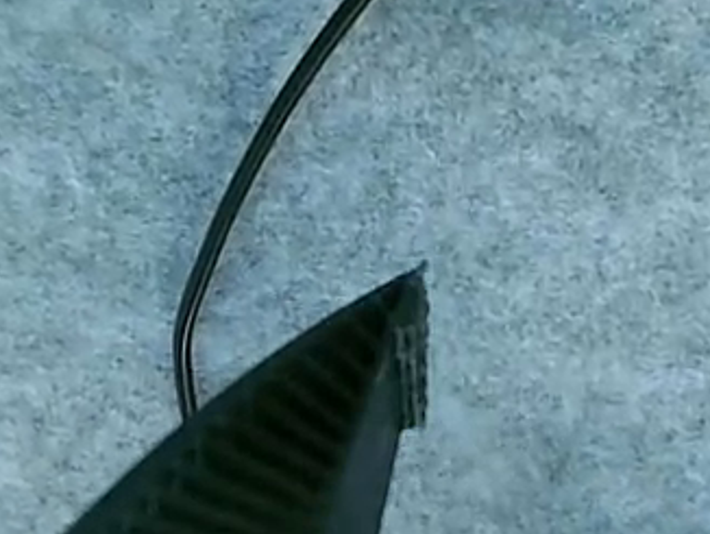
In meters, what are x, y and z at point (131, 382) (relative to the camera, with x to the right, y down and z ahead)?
(-0.044, 0.022, 0.206)

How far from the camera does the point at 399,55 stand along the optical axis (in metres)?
0.162

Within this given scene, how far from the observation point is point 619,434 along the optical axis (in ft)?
0.623

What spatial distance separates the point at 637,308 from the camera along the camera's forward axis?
17.6 centimetres

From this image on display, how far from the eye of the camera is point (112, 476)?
0.718 ft

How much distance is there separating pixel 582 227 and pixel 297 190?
5.1 centimetres

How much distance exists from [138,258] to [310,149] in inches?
1.64

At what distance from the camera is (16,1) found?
17.1 cm

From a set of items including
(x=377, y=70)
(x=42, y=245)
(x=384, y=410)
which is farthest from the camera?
(x=42, y=245)

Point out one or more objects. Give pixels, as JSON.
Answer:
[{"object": "black cable", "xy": [290, 94]}]

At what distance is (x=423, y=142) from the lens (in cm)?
16.8

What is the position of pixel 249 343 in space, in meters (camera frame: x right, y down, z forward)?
(-0.020, 0.014, 0.196)

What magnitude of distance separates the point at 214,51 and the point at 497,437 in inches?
3.60

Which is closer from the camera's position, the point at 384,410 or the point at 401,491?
the point at 384,410

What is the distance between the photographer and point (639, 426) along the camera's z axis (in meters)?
0.188

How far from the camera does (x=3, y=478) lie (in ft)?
0.737

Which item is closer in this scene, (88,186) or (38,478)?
(88,186)

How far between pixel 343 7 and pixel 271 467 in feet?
0.269
